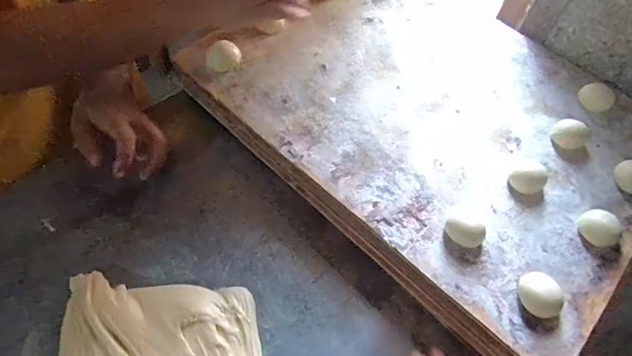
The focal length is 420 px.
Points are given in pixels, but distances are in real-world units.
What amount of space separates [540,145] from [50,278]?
23.91 inches

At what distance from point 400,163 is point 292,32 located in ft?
0.87

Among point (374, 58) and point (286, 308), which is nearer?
point (286, 308)

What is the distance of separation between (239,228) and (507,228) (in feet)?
1.06

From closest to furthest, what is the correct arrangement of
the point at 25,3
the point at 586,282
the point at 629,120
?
the point at 586,282, the point at 25,3, the point at 629,120

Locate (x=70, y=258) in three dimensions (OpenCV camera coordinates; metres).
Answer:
(-0.281, 0.092, 0.500)

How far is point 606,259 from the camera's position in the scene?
45.2 cm

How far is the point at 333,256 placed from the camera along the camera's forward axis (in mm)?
514

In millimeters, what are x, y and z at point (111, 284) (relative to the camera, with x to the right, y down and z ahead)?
(-222, 116, 472)

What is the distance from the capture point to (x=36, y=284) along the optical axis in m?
0.48

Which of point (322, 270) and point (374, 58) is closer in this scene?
point (322, 270)

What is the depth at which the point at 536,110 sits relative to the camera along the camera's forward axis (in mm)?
562

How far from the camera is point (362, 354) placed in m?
0.45

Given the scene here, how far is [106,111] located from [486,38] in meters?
0.56

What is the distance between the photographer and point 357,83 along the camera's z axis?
578mm

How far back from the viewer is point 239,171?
58.5cm

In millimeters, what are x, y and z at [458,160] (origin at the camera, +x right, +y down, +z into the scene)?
(180, -23, 516)

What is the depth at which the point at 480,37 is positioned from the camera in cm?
64.6

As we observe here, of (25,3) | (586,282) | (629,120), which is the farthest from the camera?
(629,120)

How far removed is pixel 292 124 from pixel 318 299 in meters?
0.22

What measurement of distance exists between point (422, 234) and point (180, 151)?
0.36 metres

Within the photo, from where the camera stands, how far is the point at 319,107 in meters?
0.55
